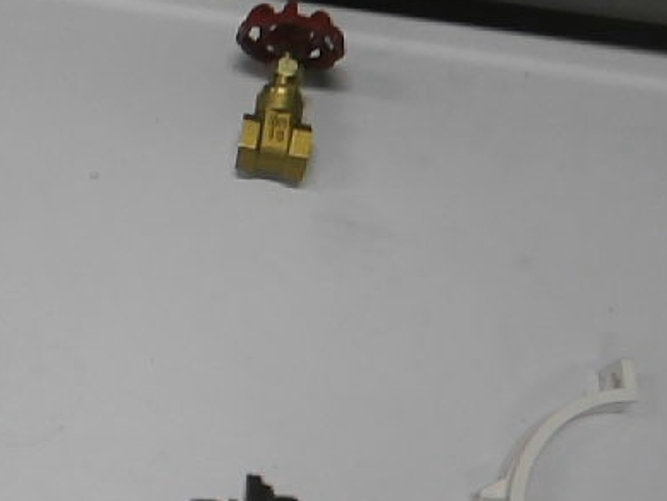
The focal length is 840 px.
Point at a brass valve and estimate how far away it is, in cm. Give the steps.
Pixel: (277, 142)
Edges: (270, 176), (291, 57)
Span in pixels = sqrt((291 - 270)^2 + (176 - 57)^2) = 121 px
Physical span ≈ 5.7 cm
Distance from the camera = focal length * physical span / span in pixels = 840 * 5.7 / 121 = 39.6 cm
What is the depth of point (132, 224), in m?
0.399
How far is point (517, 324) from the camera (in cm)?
40.1
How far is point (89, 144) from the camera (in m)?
0.411
